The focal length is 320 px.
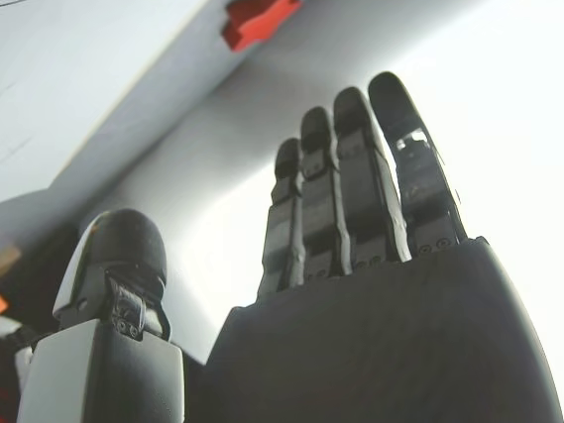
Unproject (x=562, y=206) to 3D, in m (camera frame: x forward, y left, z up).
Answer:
(0.304, -0.275, 0.005)

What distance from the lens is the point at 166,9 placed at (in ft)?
0.554

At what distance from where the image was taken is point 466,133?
0.309 meters

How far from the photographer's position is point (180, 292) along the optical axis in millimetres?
514

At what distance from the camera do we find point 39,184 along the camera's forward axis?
0.266 metres

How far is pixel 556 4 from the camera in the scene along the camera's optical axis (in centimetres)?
24.8

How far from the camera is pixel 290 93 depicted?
349 mm

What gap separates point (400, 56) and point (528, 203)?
0.637 ft

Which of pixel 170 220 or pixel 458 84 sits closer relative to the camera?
pixel 458 84

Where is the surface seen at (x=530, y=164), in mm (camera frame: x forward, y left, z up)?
(302, -239, 45)

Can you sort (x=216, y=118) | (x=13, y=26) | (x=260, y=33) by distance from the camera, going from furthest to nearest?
(x=216, y=118) > (x=260, y=33) > (x=13, y=26)

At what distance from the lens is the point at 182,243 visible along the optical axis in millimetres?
470

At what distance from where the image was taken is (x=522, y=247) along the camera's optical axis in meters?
0.335

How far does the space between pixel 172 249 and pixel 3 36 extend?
385mm

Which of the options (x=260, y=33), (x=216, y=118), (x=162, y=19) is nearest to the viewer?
(x=162, y=19)

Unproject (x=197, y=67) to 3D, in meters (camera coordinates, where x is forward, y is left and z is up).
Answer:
(0.281, 0.069, 0.119)

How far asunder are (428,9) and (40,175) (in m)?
0.333

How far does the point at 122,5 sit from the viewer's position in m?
0.144

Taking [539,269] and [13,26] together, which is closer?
[13,26]

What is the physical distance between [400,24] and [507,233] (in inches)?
9.33

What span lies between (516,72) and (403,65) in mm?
95

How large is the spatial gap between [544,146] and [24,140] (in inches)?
15.79

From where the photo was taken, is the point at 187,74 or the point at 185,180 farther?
the point at 185,180
